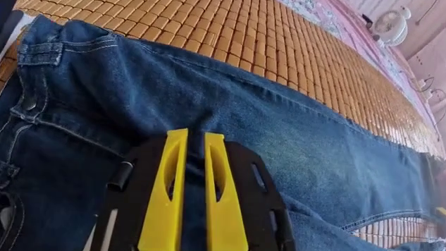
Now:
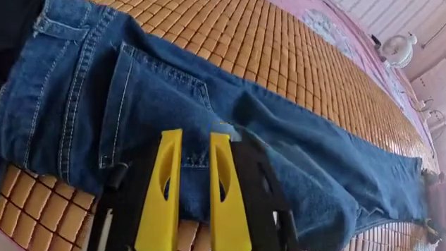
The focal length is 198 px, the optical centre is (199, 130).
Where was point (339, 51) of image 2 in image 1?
[325, 30]
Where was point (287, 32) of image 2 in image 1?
[258, 13]
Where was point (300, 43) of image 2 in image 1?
[274, 23]
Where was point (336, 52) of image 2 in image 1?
[321, 32]
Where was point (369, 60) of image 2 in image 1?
[361, 39]
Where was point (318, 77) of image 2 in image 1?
[296, 59]
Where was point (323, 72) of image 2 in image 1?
[302, 53]
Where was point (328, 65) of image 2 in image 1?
[310, 45]
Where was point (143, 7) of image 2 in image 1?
[82, 6]
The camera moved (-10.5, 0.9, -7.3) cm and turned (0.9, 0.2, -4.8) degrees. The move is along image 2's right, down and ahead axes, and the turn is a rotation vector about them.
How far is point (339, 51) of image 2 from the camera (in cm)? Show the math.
Match in image 1: (325, 30)
Lens distortion: too large to triangulate
Estimated depth ≈ 75.7 cm
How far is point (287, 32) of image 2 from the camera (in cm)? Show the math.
Match in image 1: (258, 13)
Lens distortion: too large to triangulate
Estimated depth ≈ 61.3 cm
